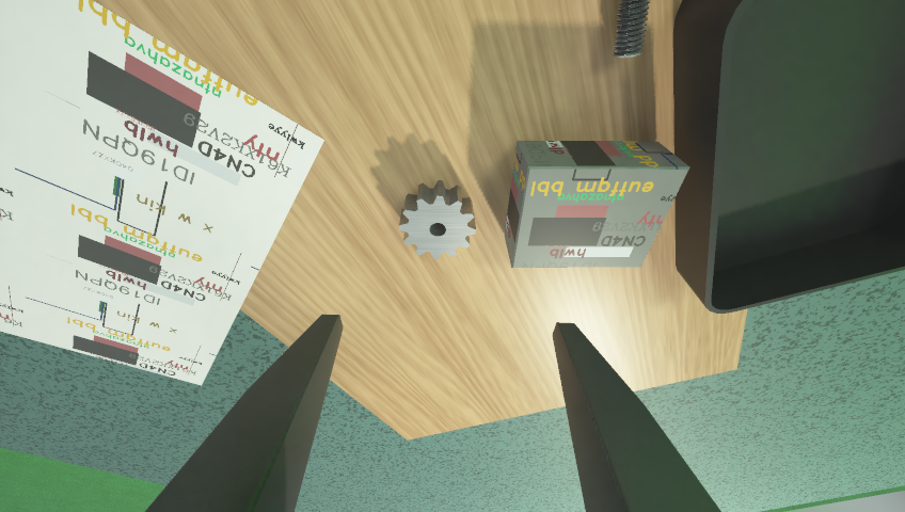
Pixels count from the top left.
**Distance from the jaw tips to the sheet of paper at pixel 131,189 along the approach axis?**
10.1 cm

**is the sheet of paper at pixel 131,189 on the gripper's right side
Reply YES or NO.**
NO

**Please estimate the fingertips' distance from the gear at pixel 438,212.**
9.2 cm

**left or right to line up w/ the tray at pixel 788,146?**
right

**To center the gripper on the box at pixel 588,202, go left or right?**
right

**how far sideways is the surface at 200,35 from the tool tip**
left by 11.1 cm

